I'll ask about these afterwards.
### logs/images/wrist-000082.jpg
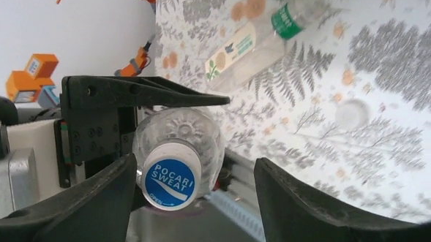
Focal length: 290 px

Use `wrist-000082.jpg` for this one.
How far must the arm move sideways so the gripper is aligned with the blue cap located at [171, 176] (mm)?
11 mm to the left
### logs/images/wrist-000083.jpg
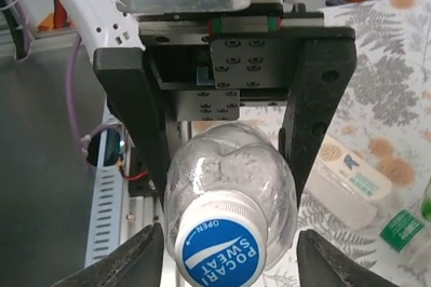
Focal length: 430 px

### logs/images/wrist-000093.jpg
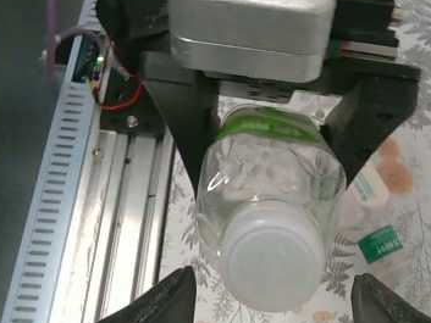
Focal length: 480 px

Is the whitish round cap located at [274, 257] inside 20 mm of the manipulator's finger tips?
Yes
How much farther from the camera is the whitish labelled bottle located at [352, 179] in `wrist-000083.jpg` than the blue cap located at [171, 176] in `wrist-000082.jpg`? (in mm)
319 mm
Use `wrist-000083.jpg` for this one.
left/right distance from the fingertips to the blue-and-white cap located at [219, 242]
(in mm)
3 mm to the left
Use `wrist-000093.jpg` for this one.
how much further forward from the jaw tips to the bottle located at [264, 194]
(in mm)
27 mm
